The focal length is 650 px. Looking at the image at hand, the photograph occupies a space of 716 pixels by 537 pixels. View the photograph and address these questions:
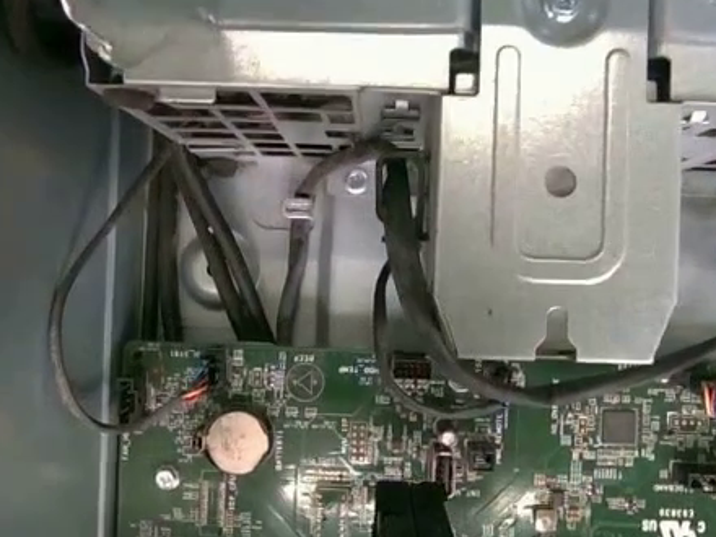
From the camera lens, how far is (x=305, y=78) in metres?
0.131

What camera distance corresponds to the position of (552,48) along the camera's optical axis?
4.98 inches

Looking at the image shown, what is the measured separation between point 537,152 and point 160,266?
146mm

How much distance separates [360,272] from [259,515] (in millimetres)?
86

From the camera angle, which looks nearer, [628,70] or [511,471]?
[628,70]

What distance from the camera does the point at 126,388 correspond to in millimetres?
206

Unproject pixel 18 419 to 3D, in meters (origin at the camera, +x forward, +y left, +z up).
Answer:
(0.157, 0.082, -0.036)

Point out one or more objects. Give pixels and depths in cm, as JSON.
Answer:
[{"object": "silver drive cage", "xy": [557, 158], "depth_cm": 12.6}, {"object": "coin battery", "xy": [235, 438], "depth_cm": 20.5}]

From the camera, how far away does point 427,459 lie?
20.7cm

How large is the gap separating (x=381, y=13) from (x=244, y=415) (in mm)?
130

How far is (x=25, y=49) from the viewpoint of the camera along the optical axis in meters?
0.148

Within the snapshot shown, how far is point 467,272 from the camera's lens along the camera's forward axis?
0.127 metres

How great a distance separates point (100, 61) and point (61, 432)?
0.336 ft

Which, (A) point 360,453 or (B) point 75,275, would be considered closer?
(B) point 75,275

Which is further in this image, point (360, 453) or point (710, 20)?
point (360, 453)

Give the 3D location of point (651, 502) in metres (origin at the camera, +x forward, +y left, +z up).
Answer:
(0.206, -0.095, -0.076)

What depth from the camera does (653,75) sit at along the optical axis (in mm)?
132

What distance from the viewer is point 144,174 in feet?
0.637
